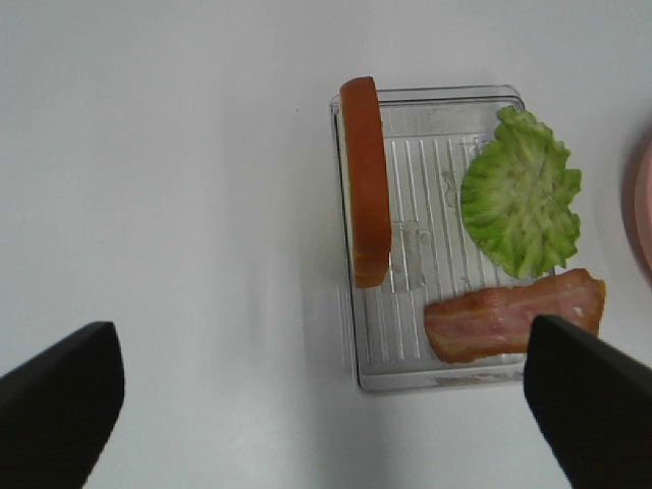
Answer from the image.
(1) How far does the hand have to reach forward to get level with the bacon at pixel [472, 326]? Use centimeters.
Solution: About 20.1 cm along the axis.
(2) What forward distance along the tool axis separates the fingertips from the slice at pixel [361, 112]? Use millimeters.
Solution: 152 mm.
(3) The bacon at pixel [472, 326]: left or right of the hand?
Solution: For the bacon at pixel [472, 326], it's right.
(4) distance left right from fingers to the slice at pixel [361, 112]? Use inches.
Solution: Roughly 0.8 in to the right for the slice at pixel [361, 112].
